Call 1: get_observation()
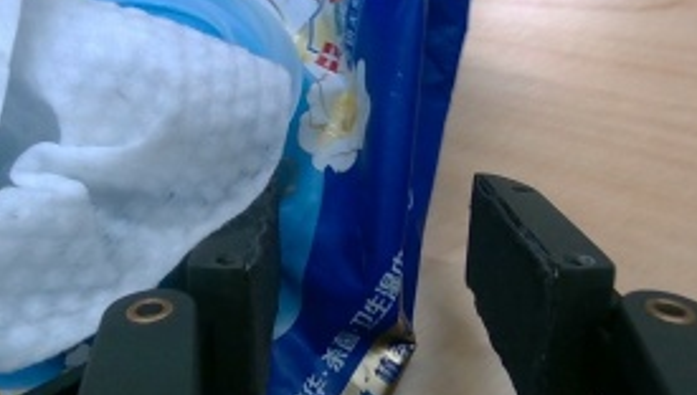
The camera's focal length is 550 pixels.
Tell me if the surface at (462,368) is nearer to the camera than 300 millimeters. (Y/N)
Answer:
Y
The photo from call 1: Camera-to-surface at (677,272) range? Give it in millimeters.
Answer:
125
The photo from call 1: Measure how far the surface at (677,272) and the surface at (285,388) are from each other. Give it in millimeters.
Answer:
90
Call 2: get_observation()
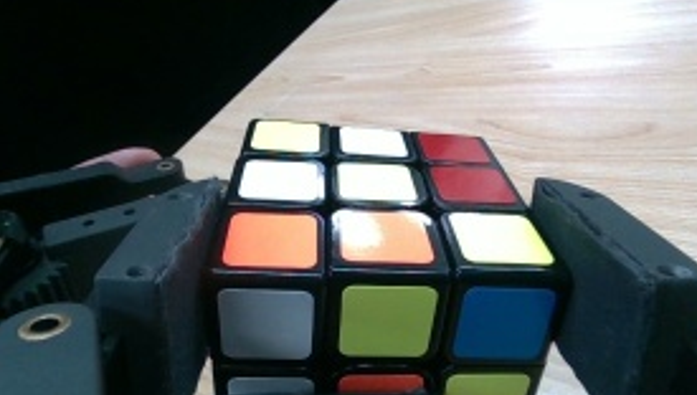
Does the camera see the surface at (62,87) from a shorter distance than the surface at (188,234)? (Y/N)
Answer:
N
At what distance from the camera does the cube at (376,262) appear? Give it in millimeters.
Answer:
76
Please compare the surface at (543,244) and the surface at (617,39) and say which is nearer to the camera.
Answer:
surface at (543,244)
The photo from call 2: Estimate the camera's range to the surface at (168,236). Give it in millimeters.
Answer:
69
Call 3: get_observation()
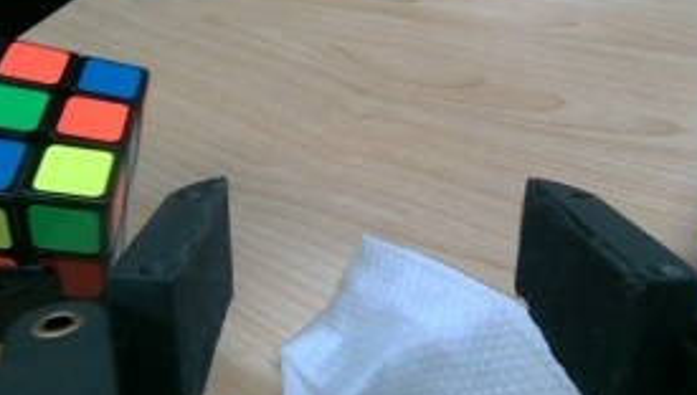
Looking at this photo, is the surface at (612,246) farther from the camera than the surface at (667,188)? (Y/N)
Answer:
N
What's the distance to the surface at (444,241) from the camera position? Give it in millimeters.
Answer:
226
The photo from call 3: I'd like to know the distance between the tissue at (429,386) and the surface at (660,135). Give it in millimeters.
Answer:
149
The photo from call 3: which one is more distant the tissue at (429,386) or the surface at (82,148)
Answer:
tissue at (429,386)
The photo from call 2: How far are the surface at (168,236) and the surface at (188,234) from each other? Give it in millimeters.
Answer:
3
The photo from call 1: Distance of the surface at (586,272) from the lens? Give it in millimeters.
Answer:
68
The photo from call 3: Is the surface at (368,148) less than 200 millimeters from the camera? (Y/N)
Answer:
N
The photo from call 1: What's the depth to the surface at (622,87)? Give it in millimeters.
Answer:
151
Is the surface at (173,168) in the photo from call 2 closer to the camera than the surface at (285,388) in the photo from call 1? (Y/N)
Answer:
N
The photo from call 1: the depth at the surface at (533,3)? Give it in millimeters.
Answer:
166
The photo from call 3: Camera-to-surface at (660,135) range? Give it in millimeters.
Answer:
238
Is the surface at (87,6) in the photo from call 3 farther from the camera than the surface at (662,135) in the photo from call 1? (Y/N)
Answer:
Y
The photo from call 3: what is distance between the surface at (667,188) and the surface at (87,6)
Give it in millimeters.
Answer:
447
